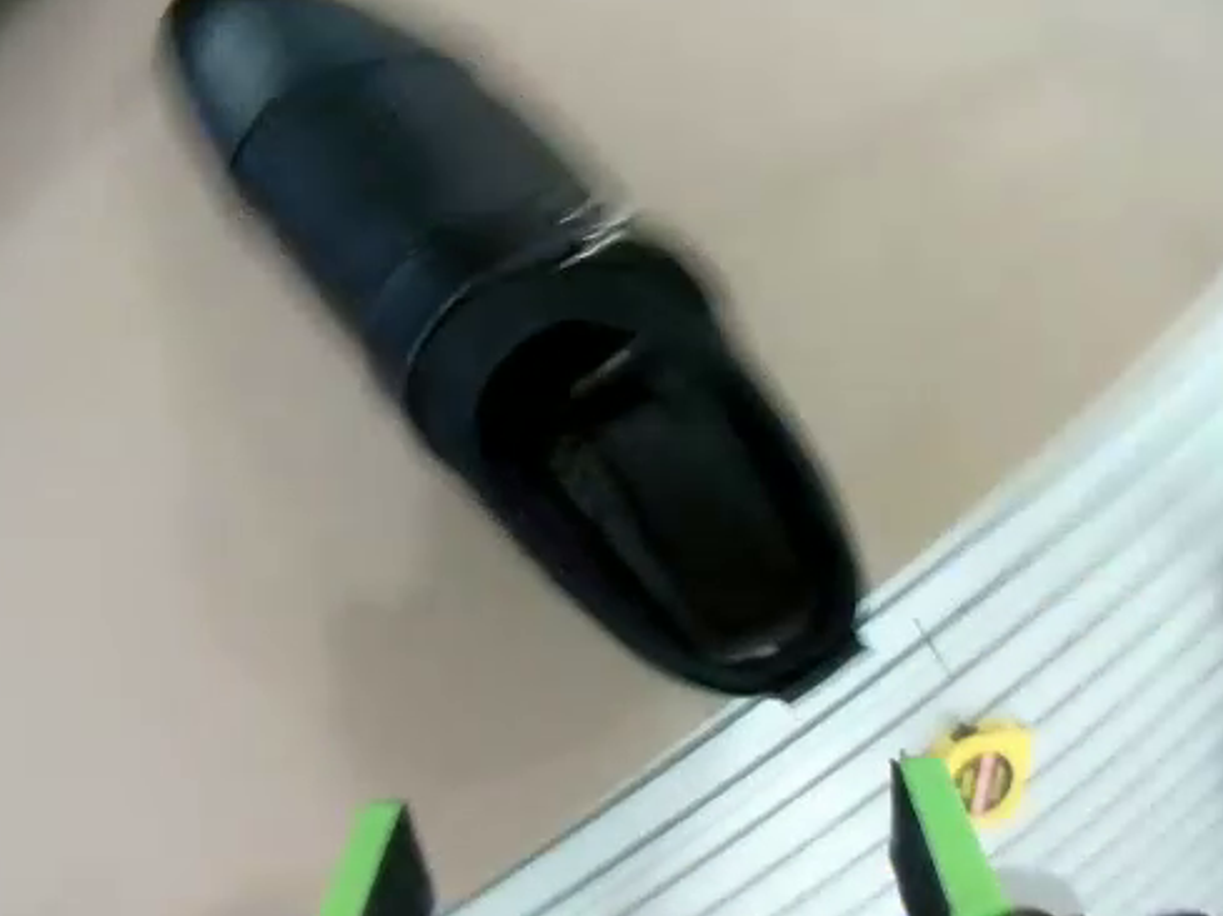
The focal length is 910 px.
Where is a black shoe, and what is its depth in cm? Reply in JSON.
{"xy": [548, 349], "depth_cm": 19.2}
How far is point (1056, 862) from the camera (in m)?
0.516
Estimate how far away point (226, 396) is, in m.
0.264
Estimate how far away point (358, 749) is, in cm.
29.3
